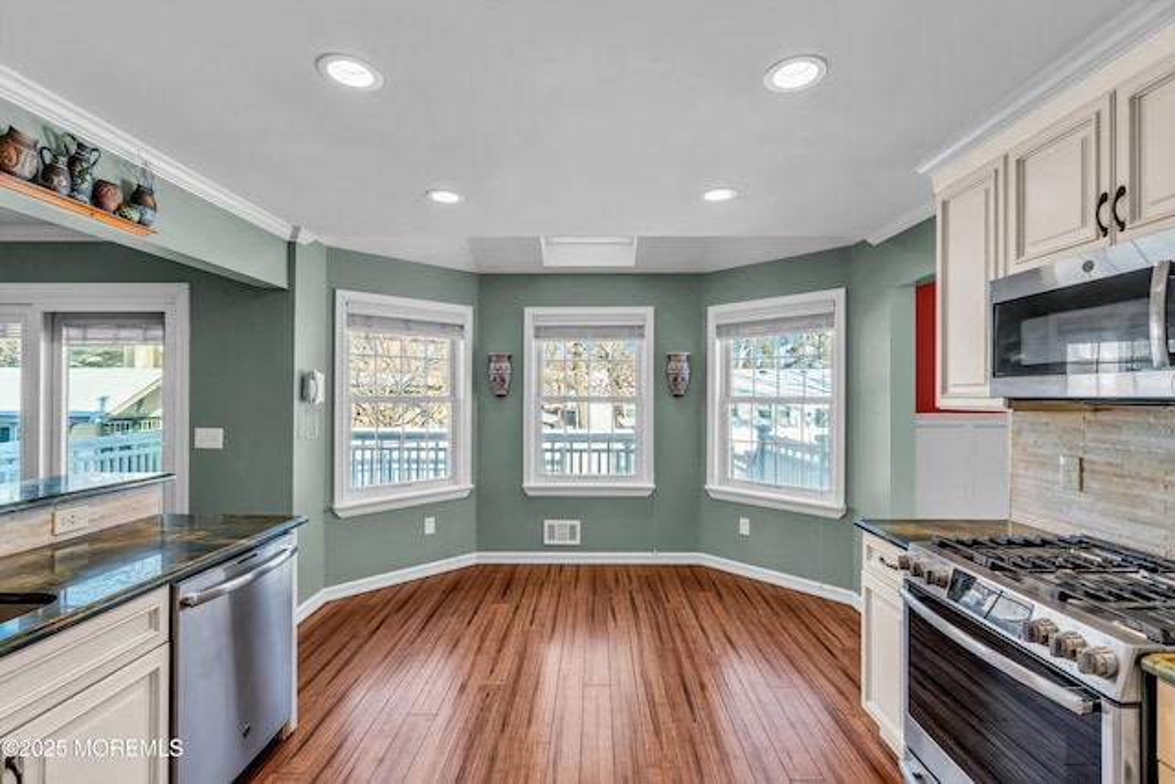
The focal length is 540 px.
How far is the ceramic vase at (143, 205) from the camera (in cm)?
215.4
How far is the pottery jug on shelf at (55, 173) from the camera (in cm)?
181.8
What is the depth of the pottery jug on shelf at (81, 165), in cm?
192.2
